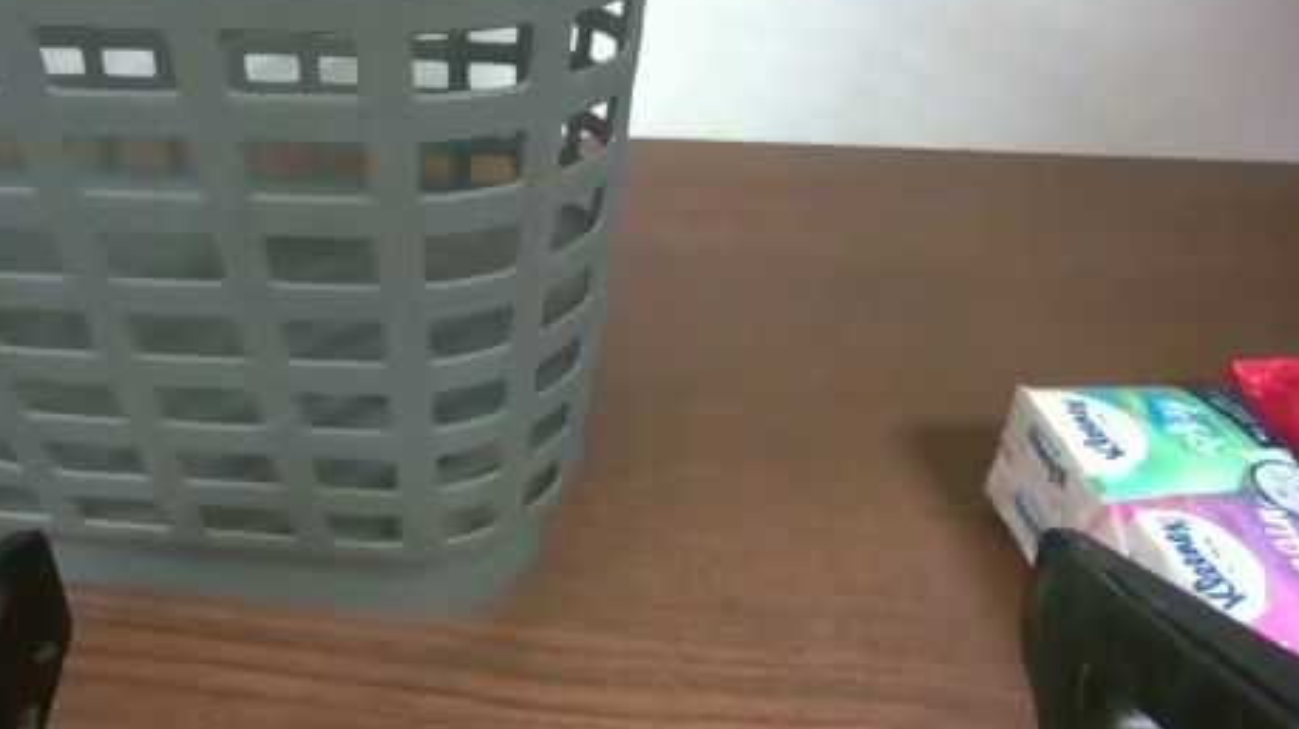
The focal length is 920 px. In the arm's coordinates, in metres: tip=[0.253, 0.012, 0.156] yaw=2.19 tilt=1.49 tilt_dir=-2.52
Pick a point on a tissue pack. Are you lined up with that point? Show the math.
Tissue pack: pixel (1130, 455)
Spot straight below the gripper: below the picture
Offset right in the picture ~ 0.172 m
Offset up in the picture ~ 0.144 m
Picture right, in the arm's axes = (cos(yaw), sin(yaw)) = (cos(2.19), sin(2.19)) = (-0.580, 0.814)
Picture up, in the arm's axes = (-sin(yaw), cos(yaw)) = (-0.814, -0.580)
Move = offset right * picture right + offset up * picture up = 0.172 * (-0.580, 0.814) + 0.144 * (-0.814, -0.580) = (-0.217, 0.056) m
Target = tip + move = (0.253, 0.012) + (-0.217, 0.056) = (0.036, 0.068) m
Distance to move = sqrt((-0.217)**2 + 0.056**2) = 0.224 m
Lined up (within 0.02 m)? 0.224 >= 0.02, so no
